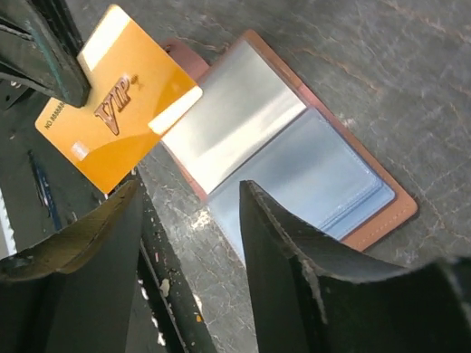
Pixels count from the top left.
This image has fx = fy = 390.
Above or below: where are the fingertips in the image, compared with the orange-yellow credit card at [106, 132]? Below
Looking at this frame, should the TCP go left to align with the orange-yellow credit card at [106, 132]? Yep
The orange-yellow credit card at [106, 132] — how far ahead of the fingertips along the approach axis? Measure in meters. 0.040 m
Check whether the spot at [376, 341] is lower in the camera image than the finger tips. Yep
